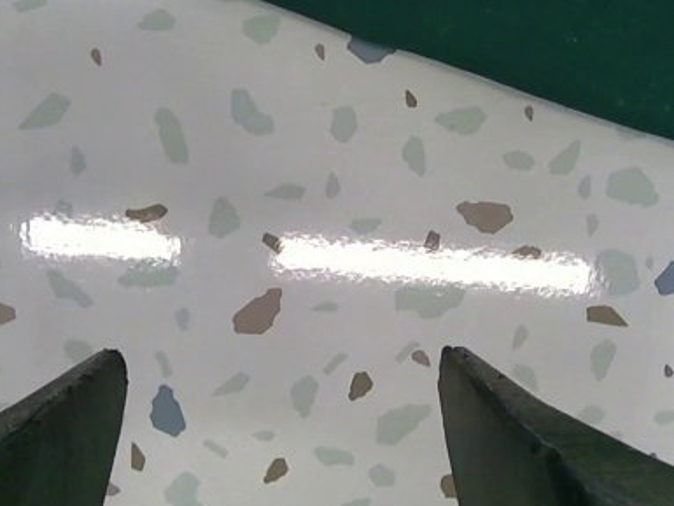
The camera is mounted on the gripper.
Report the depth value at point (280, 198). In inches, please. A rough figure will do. 9
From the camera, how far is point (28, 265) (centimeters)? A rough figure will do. 23
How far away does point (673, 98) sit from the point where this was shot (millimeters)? 234
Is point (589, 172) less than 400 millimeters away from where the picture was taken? yep
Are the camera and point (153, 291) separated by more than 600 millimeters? nope
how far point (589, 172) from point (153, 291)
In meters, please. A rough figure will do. 0.16
